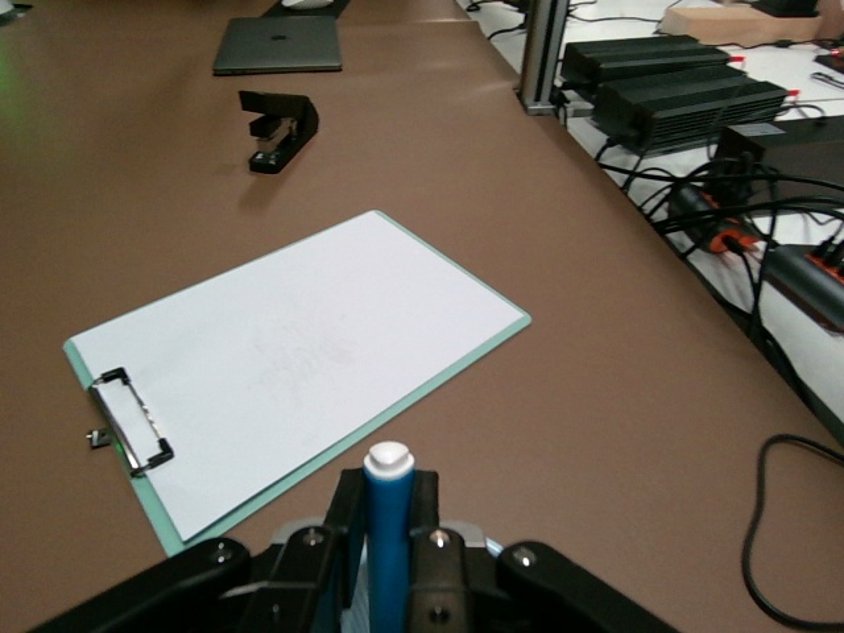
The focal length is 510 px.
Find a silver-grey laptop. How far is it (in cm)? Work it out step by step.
Location: (285, 42)
Opposite edges: (220, 46), (338, 42)
Size in the image = sqrt((338 - 220)^2 + (46 - 42)^2) = 118 px
True size: about 21.1 cm
Depth = focal length * true size / size in the image = 510 * 21.1 / 118 = 91.2 cm
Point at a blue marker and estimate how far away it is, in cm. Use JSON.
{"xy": [388, 464], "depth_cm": 15.0}
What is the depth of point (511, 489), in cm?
32.0
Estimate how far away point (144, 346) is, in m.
0.395
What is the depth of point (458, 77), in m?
0.858
